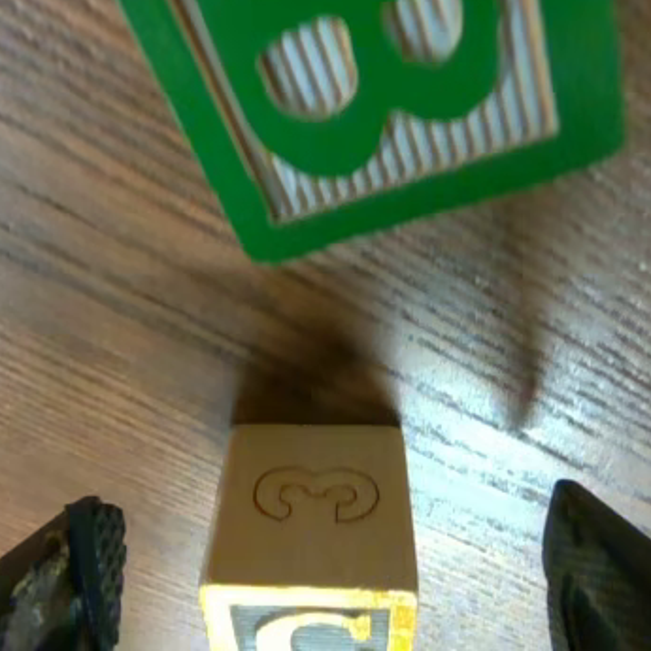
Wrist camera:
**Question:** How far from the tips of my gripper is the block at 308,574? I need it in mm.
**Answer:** 16 mm.

